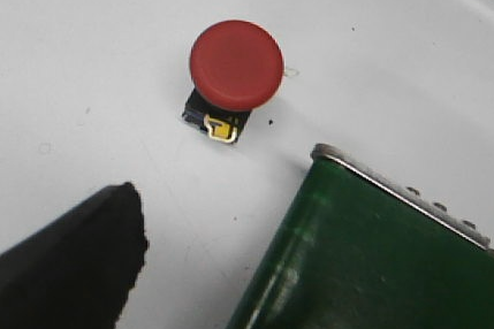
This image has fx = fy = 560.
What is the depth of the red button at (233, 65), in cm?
22.5
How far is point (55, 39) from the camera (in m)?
0.29
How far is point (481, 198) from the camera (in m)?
0.32
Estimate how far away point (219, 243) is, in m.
0.28
